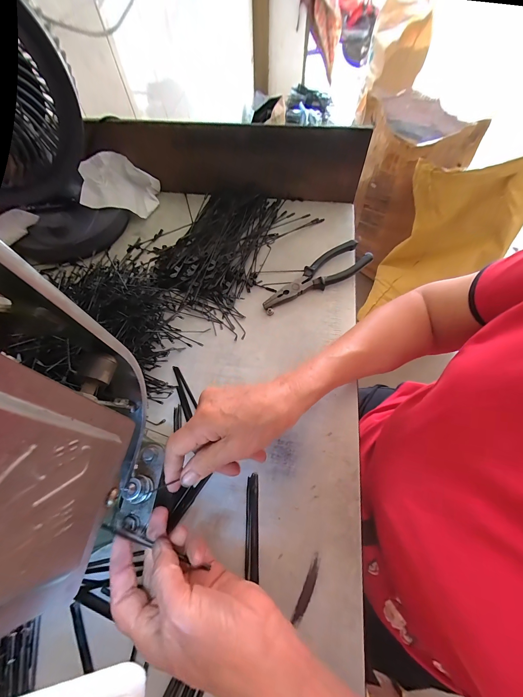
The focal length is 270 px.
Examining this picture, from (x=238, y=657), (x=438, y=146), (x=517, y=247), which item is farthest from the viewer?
(x=517, y=247)

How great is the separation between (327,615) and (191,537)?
143 millimetres

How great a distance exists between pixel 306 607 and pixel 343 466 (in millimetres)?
127

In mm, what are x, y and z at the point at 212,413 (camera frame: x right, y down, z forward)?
(-41, 54, 225)

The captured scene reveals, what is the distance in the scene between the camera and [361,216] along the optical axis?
1098 mm

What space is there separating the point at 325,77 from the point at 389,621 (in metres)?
2.455

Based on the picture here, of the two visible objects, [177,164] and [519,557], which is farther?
[177,164]

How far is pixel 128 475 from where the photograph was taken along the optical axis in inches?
8.43

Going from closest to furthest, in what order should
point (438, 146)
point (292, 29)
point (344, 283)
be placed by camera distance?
1. point (344, 283)
2. point (438, 146)
3. point (292, 29)

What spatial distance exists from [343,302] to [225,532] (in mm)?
322

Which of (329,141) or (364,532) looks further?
(329,141)

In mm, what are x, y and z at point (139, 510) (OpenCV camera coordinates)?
(-114, 151, 253)

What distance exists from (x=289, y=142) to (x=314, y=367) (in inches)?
16.01

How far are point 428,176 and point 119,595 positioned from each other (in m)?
1.049

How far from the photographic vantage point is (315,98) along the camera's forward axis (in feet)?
4.600

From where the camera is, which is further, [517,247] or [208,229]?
[517,247]

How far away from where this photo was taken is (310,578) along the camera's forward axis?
0.255 m

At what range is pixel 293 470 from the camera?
29.7 cm

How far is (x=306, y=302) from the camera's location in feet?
1.309

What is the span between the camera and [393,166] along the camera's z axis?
0.886 metres

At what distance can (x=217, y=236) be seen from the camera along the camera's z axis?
1.469 feet

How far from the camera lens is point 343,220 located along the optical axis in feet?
1.578

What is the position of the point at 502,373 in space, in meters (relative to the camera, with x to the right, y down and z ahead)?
(0.171, 0.017, 0.192)
